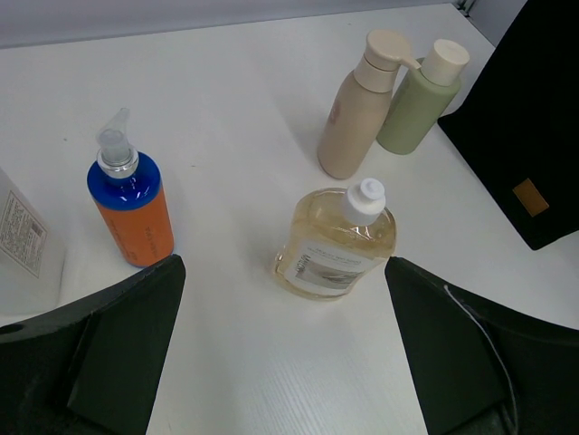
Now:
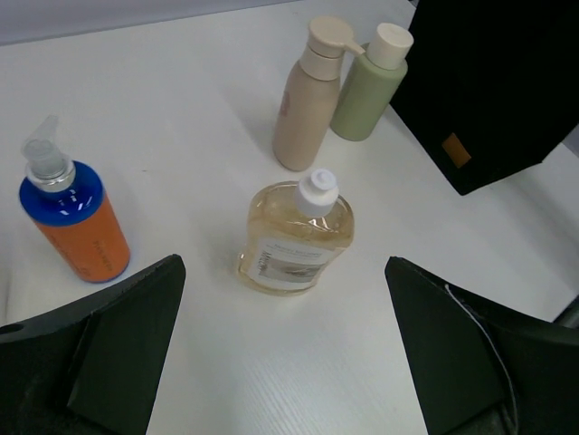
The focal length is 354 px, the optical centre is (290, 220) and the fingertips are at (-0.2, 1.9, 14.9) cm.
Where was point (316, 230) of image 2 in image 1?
[358, 238]
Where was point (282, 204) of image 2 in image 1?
[327, 209]
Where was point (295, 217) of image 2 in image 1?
[339, 224]
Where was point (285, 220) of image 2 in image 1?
[329, 226]
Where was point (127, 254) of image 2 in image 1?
[171, 243]
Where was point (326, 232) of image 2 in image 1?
[367, 241]
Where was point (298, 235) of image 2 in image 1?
[340, 241]
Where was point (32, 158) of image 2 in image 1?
[104, 145]
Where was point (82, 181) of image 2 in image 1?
[143, 171]
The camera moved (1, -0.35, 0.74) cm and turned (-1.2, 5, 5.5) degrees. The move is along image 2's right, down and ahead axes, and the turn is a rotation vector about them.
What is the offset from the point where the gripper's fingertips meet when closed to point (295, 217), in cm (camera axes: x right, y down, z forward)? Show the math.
Same point in image 1: (339, 224)
Lens distortion: small
With the camera's turn undone = (339, 224) rotated by (1.2, -5, -5.5) degrees = (308, 213)
Shift in x = 308 - 295 = 13 px
Pixels from centre = 308 - 290 = 18 px
Depth = (focal length · move right - pixels from centre · move ahead) / shift = (354 · 1 - 18 · 0.74) / 13 = (354 - 13.32) / 13 = 340.68 / 13 = 26.2 cm
Right of the camera = (x - centre x) · depth / focal length = (295 - 290) · 26.2 / 354 = 0.4 cm
Down from the camera = (y - centre y) · depth / focal length = (217 - 220) · 26.2 / 354 = -0.2 cm
Offset = (right, down, depth) - fingertips = (0.4, -0.2, 26.2) - (-0.2, 1.9, 14.9) = (0.6, -2.1, 11.3) cm
Would the fingertips close on that exact spot? no
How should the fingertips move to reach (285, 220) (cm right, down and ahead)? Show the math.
Same point in image 1: (329, 226)
Lens distortion: small
With the camera's turn undone = (329, 226) rotated by (1.2, -5, -5.5) degrees = (298, 216)
Shift in x = 298 - 285 = 13 px
Pixels from centre = 298 - 290 = 8 px
Depth = (focal length · move right - pixels from centre · move ahead) / shift = (354 · 1 - 8 · 0.74) / 13 = (354 - 5.92) / 13 = 348.08 / 13 = 26.8 cm
Right of the camera = (x - centre x) · depth / focal length = (285 - 290) · 26.8 / 354 = -0.4 cm
Down from the camera = (y - centre y) · depth / focal length = (220 - 220) · 26.8 / 354 = 0.0 cm
Offset = (right, down, depth) - fingertips = (-0.4, 0.0, 26.8) - (-0.2, 1.9, 14.9) = (-0.2, -1.9, 11.9) cm
Would the fingertips close on that exact spot? no
